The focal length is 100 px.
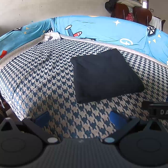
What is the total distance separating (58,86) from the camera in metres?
0.295

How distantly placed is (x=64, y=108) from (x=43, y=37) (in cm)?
62.5

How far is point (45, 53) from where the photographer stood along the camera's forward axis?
46.2cm

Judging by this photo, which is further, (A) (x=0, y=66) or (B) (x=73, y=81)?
(A) (x=0, y=66)

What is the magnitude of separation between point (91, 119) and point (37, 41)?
640 mm

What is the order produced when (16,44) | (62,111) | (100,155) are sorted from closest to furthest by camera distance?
(100,155), (62,111), (16,44)

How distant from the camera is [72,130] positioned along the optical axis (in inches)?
7.78

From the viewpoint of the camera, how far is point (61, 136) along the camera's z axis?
190 mm

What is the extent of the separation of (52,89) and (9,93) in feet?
0.633

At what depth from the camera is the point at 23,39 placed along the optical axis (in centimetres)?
48.8

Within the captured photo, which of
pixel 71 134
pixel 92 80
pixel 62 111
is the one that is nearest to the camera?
pixel 71 134

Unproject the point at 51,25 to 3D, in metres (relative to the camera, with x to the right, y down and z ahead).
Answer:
(-0.252, -0.477, 0.643)

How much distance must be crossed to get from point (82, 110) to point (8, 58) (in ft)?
1.776

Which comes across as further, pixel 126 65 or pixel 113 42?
pixel 113 42

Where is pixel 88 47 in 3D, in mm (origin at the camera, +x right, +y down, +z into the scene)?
(27, -198, 502)

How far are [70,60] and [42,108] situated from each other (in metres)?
0.221

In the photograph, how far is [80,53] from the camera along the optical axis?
1.506ft

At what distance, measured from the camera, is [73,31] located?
2.058 feet

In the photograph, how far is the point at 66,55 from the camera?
447 millimetres

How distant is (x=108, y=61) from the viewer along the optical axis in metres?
0.340

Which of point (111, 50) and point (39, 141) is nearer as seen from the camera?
point (39, 141)

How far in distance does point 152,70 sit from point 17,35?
2.529 feet

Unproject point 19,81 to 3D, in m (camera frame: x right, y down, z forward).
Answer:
(-0.245, -0.014, 0.308)
